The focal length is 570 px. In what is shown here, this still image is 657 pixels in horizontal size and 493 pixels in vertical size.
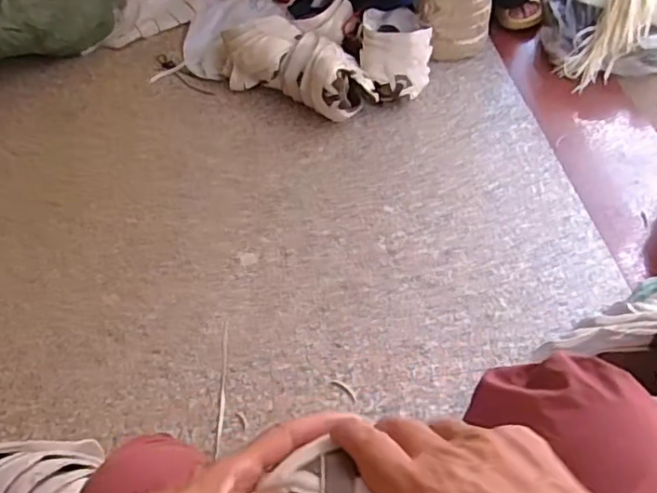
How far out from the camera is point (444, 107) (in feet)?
4.205

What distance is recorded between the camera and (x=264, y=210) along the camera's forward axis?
111.1 cm

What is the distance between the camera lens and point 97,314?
3.200 ft

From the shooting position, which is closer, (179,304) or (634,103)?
(179,304)

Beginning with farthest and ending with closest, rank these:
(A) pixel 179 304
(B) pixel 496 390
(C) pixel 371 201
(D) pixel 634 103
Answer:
(D) pixel 634 103 → (C) pixel 371 201 → (A) pixel 179 304 → (B) pixel 496 390

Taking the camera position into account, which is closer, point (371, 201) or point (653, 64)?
point (371, 201)

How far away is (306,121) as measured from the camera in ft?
4.115

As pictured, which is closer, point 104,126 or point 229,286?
point 229,286

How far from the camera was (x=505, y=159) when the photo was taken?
1173mm

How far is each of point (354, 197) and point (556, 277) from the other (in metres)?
0.395

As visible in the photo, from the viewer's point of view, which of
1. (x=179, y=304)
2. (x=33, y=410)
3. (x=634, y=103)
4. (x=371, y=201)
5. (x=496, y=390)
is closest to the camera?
(x=496, y=390)

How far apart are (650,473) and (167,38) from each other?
1.471m

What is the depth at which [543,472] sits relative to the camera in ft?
0.805

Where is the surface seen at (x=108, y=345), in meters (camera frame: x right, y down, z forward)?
(-0.367, 0.165, 0.941)

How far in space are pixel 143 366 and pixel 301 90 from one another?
0.650 metres

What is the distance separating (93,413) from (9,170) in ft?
2.061

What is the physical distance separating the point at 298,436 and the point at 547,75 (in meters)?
1.230

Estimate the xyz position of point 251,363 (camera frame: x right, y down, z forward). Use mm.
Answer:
(-123, 187, 913)

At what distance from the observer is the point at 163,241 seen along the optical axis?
1.082 m

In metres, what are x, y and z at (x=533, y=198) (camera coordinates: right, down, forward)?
(0.390, -0.091, 1.109)

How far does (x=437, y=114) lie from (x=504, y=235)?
35.1cm

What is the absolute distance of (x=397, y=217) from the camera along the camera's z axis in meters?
1.085

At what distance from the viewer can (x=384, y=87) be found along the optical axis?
4.100 ft
